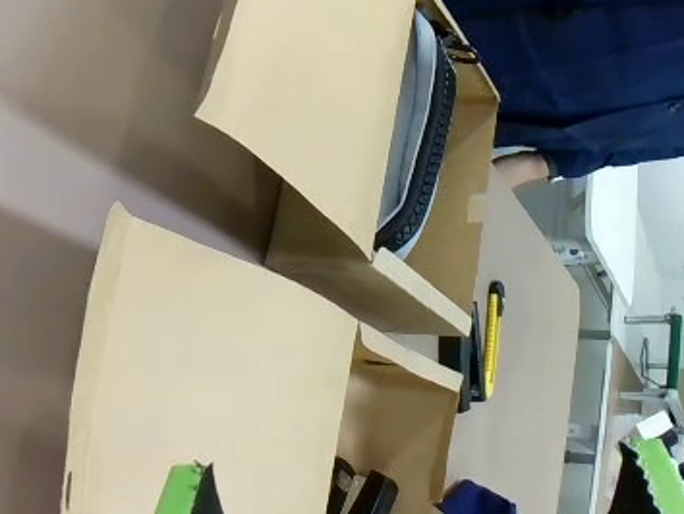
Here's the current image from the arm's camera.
**Question:** What depth would a depth sensor at the camera report for the spot at (x=557, y=455) (metres)?
**Answer:** Estimated at 1.132 m.

**Question:** i need the depth for the spot at (x=101, y=153)
In metres, please.
**Answer:** Estimated at 0.368 m.

**Question:** From where this photo was taken, how far away is the spot at (x=333, y=265) (metres)?
**Answer:** About 0.461 m.

**Question:** What's the depth of the spot at (x=217, y=275) in this frame (metres)?
**Answer:** Roughly 0.327 m.

**Question:** Of the two, the spot at (x=397, y=194) and the spot at (x=57, y=410), which one is farther back?
**Answer:** That's the spot at (x=397, y=194).

